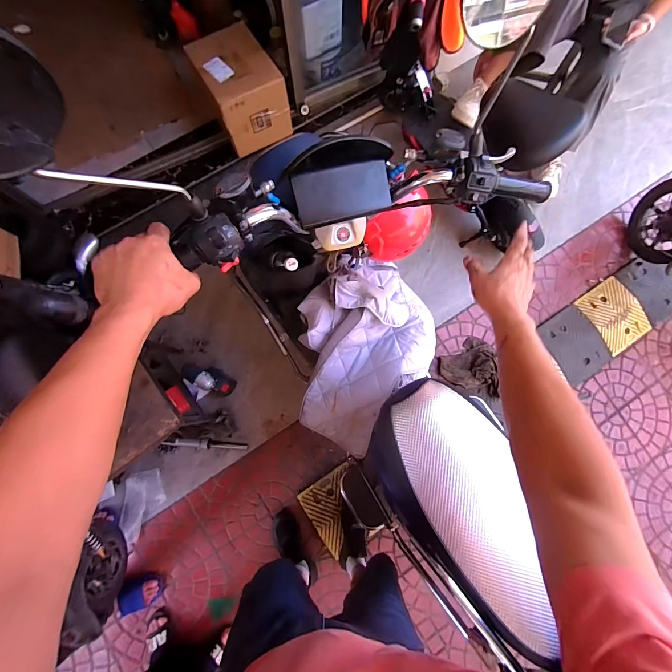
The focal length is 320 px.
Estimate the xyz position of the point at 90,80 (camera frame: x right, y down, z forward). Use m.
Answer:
(-1.134, -1.182, 1.486)

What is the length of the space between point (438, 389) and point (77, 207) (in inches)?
68.35

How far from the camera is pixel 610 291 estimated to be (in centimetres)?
143.4

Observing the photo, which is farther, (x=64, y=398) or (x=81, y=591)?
(x=81, y=591)

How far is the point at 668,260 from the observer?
4.382ft

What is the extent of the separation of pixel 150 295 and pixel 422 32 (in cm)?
116.7

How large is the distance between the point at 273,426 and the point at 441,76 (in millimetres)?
1897

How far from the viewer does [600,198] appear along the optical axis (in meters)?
1.51

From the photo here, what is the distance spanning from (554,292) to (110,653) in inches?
91.69

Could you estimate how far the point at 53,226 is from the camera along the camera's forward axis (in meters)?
1.45

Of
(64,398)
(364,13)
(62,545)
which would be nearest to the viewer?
(62,545)

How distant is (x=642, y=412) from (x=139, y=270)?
193.0 cm

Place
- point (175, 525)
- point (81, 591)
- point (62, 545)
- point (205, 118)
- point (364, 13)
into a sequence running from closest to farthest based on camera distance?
point (62, 545)
point (81, 591)
point (364, 13)
point (175, 525)
point (205, 118)

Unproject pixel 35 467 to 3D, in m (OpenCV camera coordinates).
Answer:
(-0.220, 0.096, 0.235)

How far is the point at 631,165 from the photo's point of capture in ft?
5.13

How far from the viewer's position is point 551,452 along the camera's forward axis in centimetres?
34.9

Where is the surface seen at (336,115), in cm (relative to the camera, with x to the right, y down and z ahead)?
(0.1, -111.2, 161.9)

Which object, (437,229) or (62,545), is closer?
(62,545)

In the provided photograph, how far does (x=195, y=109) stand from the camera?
5.676 feet

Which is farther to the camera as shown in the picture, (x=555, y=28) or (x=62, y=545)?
(x=555, y=28)

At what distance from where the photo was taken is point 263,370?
137.6cm

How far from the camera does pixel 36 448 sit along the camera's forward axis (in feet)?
0.80

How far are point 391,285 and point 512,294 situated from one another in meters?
0.53
